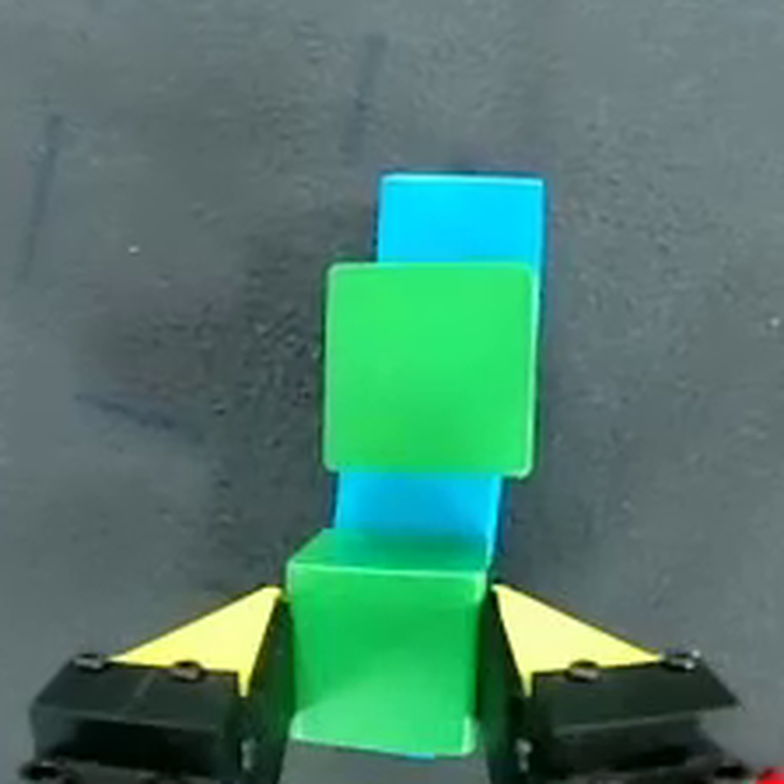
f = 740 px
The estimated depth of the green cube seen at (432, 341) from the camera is 10.7 centimetres.
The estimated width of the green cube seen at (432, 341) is 3.0 centimetres.
